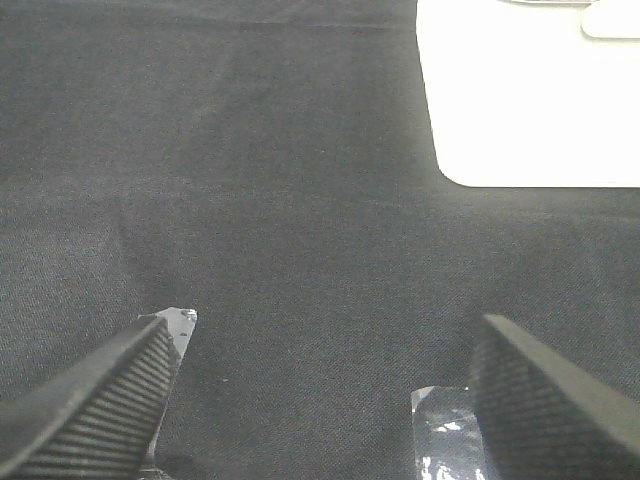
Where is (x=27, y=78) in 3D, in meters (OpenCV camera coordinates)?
(-0.350, -0.173, 0.605)

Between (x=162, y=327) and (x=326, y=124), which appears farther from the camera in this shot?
(x=326, y=124)

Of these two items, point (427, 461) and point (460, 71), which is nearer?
point (427, 461)

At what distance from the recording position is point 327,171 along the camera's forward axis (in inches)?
19.46

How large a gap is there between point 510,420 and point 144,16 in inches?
28.50

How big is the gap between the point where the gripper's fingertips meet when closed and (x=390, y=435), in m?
0.25

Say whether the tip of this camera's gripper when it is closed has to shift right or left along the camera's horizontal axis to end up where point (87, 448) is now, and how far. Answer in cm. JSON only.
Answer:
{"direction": "left", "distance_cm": 3.7}

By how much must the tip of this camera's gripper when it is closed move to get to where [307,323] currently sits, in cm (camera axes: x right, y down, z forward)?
(-1.0, 4.7, 26.9)

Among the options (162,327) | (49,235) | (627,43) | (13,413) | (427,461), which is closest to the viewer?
(13,413)

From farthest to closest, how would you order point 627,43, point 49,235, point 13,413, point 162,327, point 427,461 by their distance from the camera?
point 627,43 > point 49,235 > point 427,461 > point 162,327 > point 13,413

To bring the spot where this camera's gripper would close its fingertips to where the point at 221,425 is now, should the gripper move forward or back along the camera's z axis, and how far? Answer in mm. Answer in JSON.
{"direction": "forward", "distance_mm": 223}

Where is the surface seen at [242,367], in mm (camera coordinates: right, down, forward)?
(-57, 106, 369)

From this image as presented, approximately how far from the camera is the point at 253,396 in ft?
1.16

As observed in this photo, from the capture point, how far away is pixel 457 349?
37.2 centimetres

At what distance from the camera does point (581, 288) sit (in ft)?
1.32

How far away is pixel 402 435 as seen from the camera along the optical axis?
33.5cm

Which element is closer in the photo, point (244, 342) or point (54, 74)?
point (244, 342)

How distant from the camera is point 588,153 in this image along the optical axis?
1.612ft

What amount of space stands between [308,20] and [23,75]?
360 millimetres

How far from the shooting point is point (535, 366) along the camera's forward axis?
92 mm

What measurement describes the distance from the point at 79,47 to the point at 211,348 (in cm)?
47.1

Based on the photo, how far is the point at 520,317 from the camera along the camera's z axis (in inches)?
15.24

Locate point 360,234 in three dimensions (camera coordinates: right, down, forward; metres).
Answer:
(0.036, 0.010, 0.443)

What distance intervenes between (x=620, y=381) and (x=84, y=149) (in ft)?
1.70

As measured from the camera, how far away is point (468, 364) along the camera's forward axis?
1.197 ft

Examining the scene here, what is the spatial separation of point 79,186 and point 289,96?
241 millimetres

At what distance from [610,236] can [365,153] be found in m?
0.23
